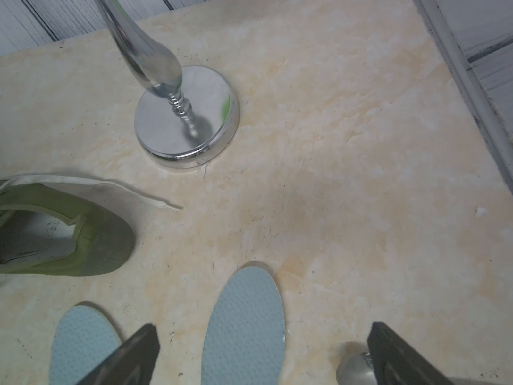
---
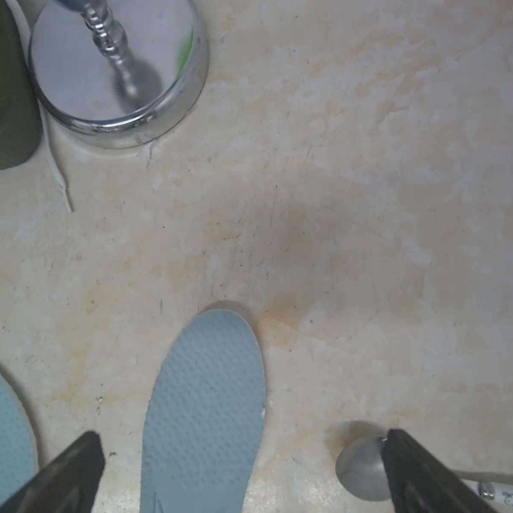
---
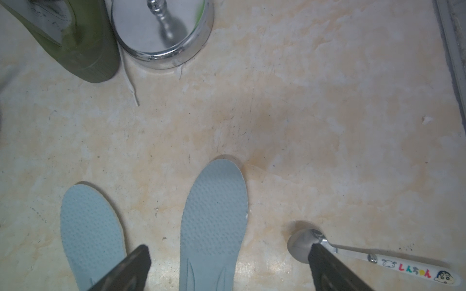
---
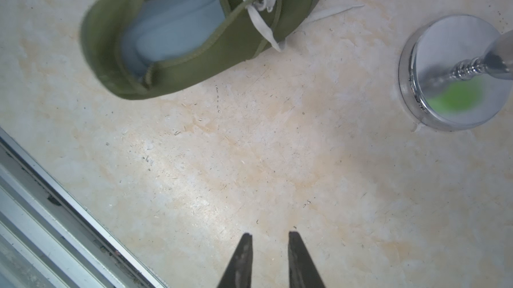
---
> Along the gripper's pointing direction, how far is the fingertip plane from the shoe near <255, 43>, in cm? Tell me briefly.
15 cm forward.
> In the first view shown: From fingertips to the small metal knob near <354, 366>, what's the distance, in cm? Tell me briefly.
roughly 15 cm
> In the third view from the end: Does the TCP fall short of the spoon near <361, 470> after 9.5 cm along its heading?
no
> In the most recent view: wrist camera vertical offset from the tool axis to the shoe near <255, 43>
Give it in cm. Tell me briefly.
Just 7 cm up.
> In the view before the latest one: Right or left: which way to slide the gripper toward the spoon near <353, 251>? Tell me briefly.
The answer is right.
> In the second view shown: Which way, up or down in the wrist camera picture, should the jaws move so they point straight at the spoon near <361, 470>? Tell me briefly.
It's down.
